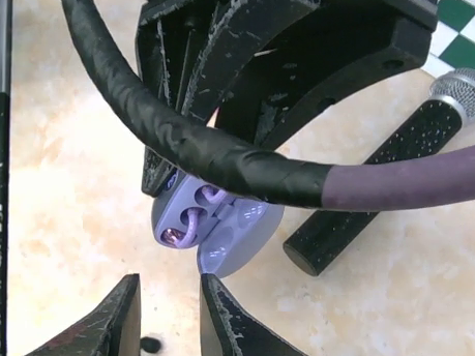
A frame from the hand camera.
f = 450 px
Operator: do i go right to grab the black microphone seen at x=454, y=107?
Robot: Yes
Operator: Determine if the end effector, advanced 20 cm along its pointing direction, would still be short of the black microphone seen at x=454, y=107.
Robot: Yes
